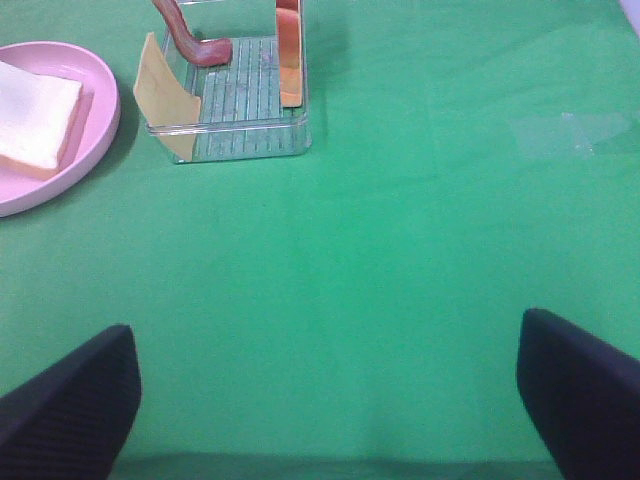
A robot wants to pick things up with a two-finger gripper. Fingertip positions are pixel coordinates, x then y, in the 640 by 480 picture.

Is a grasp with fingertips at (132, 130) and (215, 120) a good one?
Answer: Yes

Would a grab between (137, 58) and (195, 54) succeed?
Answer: No

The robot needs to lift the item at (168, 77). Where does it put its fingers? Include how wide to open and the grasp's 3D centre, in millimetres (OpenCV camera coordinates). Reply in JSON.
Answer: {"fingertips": [[129, 122], [225, 101]], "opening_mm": 80, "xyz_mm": [-117, -90, 412]}

